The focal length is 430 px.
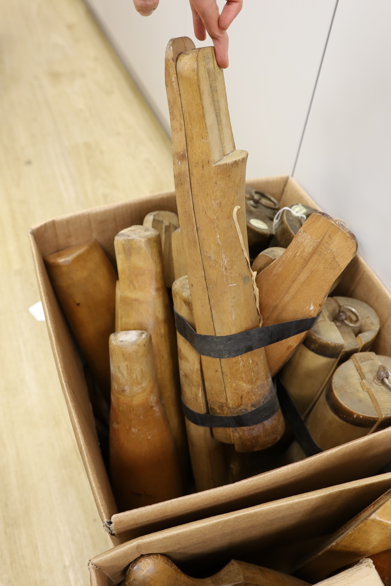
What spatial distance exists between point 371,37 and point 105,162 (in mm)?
973

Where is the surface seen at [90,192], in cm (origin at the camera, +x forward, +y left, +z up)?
(131, 32, 30)

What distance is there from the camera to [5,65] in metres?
1.79

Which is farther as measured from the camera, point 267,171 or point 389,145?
point 267,171

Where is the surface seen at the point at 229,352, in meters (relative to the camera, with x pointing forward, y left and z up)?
(0.54, -0.04, -0.07)

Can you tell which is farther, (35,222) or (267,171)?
(35,222)

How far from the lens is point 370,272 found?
27.1 inches

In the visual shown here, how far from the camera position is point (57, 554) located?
2.34 ft

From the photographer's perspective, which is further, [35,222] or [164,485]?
[35,222]

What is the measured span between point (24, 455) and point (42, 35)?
1888mm

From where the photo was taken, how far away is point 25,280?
1.10 meters

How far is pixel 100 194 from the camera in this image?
1306 millimetres

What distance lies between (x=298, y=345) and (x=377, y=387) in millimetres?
114

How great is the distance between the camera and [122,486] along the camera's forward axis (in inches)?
23.8

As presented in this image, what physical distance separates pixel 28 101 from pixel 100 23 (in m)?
0.65

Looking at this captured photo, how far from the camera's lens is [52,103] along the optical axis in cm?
162

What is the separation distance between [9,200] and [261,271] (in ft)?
3.16

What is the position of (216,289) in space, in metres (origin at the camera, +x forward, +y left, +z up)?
(0.52, -0.03, 0.00)

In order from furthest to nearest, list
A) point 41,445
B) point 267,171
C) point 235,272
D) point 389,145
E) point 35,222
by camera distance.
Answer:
point 35,222 → point 267,171 → point 41,445 → point 389,145 → point 235,272

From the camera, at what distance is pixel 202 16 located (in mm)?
416

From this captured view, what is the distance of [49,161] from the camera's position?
1.41 metres

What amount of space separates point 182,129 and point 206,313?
0.70ft

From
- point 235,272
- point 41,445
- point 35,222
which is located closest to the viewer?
point 235,272
